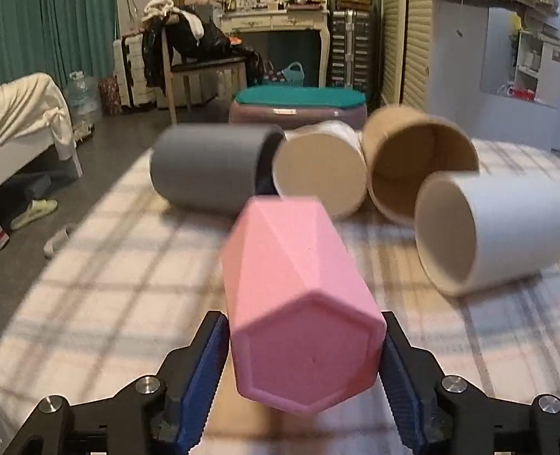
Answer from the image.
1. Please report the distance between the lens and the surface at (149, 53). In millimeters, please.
It's 1585 millimeters away.
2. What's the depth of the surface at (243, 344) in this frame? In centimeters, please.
Roughly 10 centimeters from the viewpoint.
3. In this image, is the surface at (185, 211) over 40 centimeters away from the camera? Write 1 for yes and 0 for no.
0
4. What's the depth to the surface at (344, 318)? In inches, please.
It's about 4 inches away.
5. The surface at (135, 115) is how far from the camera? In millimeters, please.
It's roughly 2510 millimeters from the lens.
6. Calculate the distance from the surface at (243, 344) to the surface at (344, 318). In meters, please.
Straight line: 0.03 meters.
